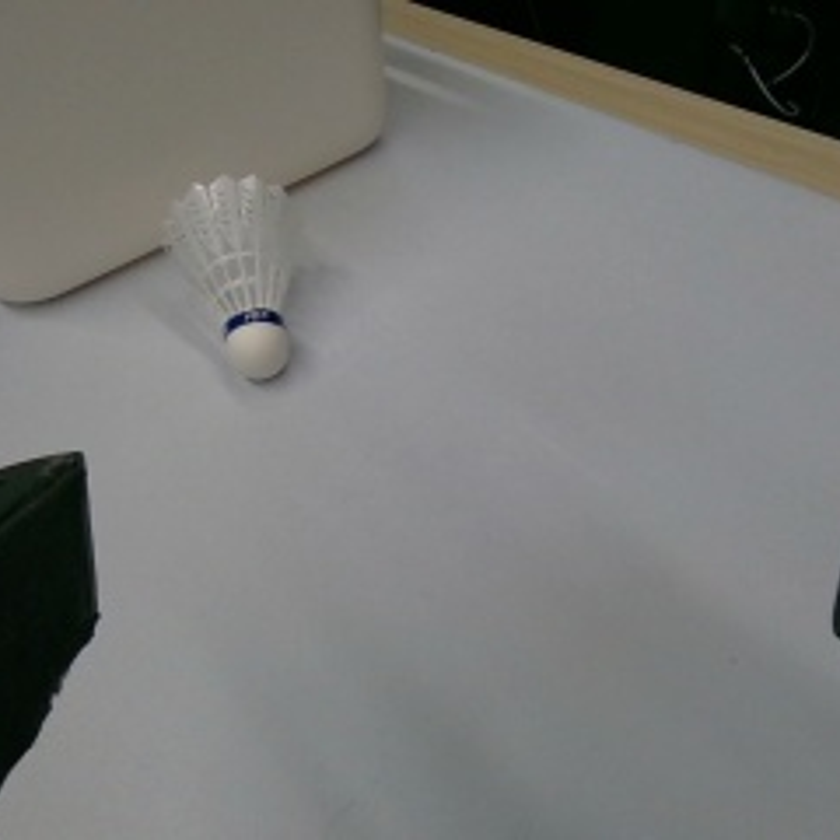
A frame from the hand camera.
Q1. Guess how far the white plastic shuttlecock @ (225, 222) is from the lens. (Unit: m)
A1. 0.313 m.

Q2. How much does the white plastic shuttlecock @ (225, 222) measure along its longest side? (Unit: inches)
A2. 3.1 in.

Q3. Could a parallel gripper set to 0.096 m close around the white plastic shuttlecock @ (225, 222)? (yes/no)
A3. Yes.

